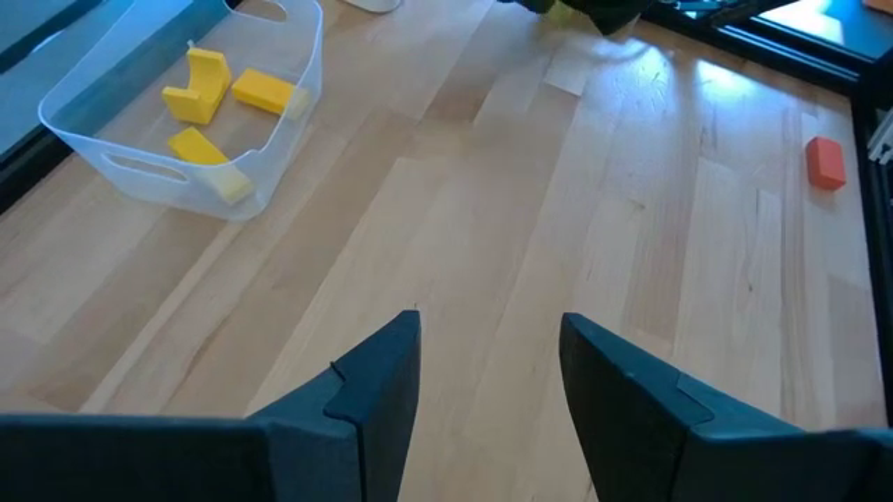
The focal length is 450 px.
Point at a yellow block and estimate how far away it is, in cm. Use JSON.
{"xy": [193, 102], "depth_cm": 37.9}
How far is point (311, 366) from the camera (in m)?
0.32
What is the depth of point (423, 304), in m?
0.35
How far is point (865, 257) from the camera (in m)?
0.45
